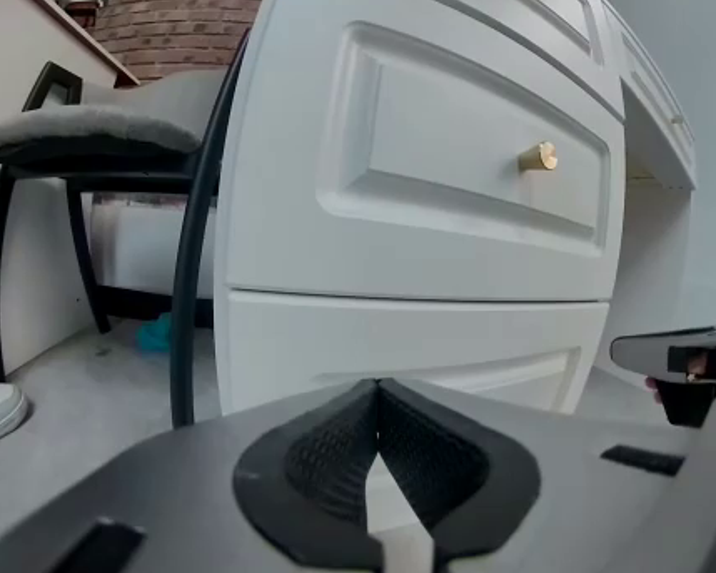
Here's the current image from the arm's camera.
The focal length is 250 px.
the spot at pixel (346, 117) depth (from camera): 12.2 centimetres
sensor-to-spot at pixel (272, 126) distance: 11.5 centimetres
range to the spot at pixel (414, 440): 8.5 centimetres
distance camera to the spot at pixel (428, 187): 14.3 centimetres
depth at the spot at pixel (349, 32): 10.7 centimetres
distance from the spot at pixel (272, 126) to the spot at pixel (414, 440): 15.8 centimetres
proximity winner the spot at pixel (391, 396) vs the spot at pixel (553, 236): The spot at pixel (391, 396)
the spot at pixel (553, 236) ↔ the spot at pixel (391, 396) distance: 19.3 centimetres
